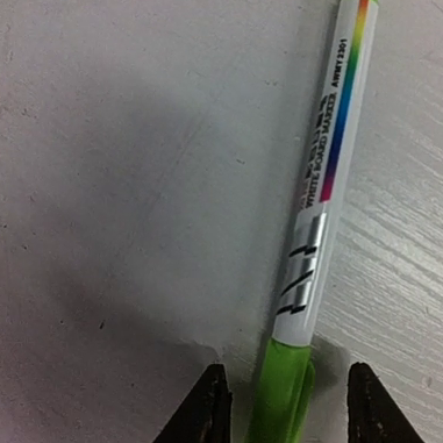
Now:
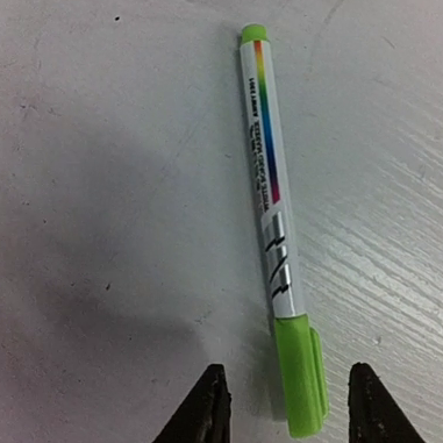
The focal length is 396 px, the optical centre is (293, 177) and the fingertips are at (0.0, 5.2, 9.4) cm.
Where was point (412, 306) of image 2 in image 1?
out of view
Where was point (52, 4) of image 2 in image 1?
out of view
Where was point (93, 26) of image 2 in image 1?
[71, 4]
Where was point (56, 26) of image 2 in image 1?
[29, 8]
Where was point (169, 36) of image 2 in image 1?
[162, 10]
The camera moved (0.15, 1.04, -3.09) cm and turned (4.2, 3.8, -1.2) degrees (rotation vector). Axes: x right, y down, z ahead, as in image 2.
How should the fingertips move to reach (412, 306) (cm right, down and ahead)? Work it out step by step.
Match in image 1: out of view, so can't triangulate
Estimated depth ≈ 13.1 cm
Right of the camera ≈ 4.2 cm
Down from the camera ≈ 4.5 cm
Offset = (right, down, depth) - fingertips = (4.2, 4.5, 13.1) - (0.0, 5.2, 9.4) = (4.2, -0.7, 3.7) cm
If I closed now, would that point be between the fingertips? no
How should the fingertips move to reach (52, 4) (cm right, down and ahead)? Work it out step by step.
Match in image 1: out of view, so can't triangulate
Estimated depth ≈ 13.7 cm
Right of the camera ≈ -10.3 cm
Down from the camera ≈ -7.4 cm
Offset = (right, down, depth) - fingertips = (-10.3, -7.4, 13.7) - (0.0, 5.2, 9.4) = (-10.3, -12.6, 4.3) cm
If I closed now, would that point be between the fingertips? no
